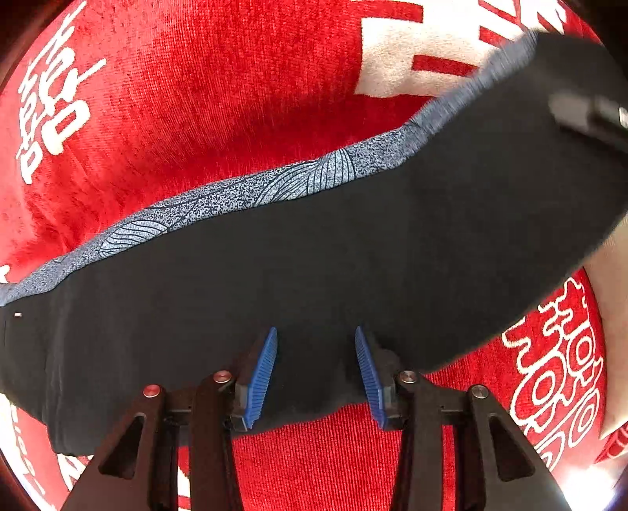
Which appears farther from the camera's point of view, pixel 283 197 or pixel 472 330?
pixel 283 197

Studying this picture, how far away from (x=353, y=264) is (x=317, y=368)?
0.198 ft

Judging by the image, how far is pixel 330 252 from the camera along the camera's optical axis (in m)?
0.14

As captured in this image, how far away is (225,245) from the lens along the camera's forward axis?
0.465ft

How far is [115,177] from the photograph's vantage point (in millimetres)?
120

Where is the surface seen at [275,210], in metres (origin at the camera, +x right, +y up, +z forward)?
(-0.025, 0.036, 0.149)

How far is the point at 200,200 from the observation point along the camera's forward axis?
0.479ft

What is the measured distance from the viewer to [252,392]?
0.246 ft

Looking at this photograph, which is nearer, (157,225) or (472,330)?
(472,330)

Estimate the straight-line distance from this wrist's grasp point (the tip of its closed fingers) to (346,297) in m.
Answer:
0.03

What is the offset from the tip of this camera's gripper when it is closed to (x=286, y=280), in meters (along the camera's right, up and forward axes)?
(-0.015, 0.028, 0.003)

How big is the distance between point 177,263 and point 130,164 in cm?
7.9

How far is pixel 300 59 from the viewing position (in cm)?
8.9

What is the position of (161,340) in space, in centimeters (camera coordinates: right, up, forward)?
(-9.4, -4.5, 12.2)

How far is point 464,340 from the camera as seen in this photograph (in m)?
0.10

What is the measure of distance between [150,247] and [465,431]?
202 mm

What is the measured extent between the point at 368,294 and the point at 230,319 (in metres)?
0.08

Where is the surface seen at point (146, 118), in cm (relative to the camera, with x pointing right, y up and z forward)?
(-9.5, 8.5, 9.3)

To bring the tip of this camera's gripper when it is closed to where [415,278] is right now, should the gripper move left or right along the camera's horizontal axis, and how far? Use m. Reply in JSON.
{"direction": "right", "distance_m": 0.056}

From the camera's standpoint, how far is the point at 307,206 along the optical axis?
14.9cm

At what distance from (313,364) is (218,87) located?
153 mm

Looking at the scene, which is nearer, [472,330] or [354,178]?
[472,330]

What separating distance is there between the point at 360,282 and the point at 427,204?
0.07 metres

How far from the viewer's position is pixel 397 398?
72mm

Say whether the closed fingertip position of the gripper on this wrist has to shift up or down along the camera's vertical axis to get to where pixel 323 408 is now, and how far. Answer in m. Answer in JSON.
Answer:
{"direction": "down", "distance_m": 0.037}
